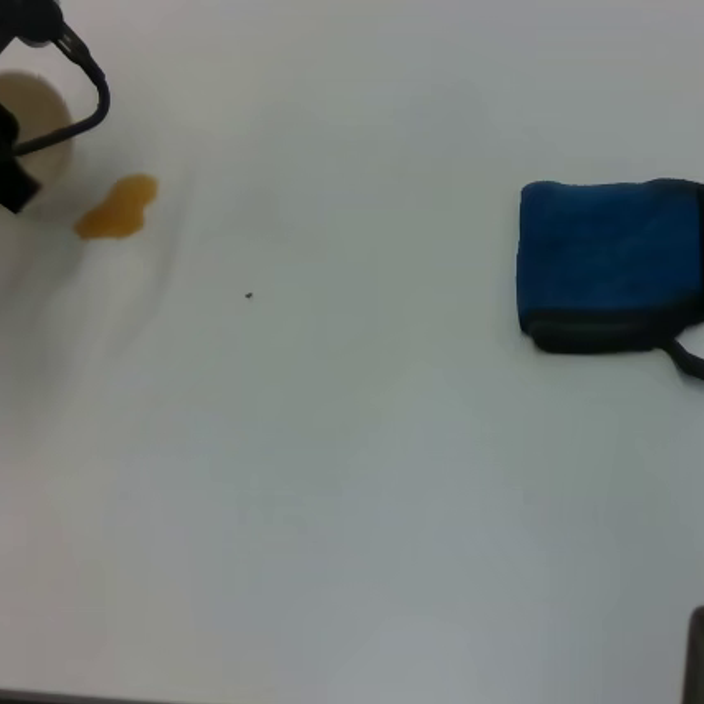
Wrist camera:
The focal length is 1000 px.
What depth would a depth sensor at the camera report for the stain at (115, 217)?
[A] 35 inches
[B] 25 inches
[B] 25 inches
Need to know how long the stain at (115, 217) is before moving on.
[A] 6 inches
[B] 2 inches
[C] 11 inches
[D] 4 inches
[B] 2 inches
